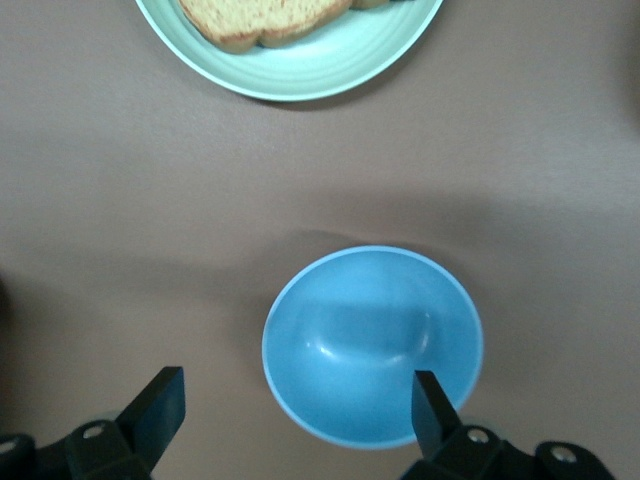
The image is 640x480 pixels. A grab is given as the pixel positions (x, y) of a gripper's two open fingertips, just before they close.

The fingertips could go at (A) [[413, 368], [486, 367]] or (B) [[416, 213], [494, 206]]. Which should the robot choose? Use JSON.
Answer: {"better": "A", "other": "misses"}

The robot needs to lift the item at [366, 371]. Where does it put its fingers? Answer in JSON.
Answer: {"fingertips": [[355, 333], [451, 264]]}

